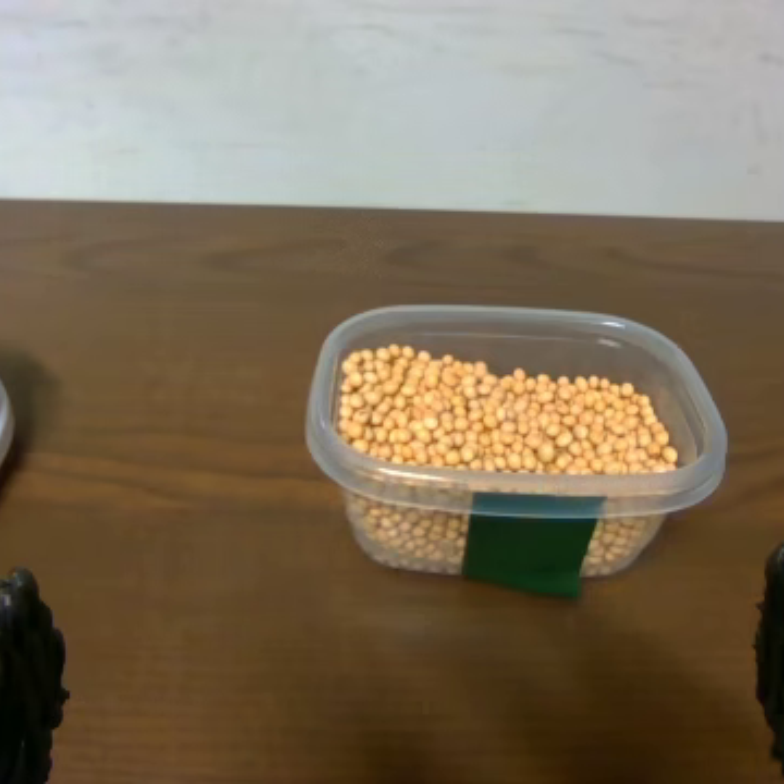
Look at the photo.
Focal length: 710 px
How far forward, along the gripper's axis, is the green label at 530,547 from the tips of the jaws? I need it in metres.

0.151 m along the approach axis.

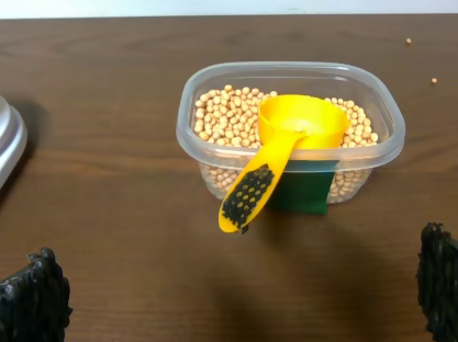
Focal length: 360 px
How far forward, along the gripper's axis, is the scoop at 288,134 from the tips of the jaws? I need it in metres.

0.143 m along the approach axis.

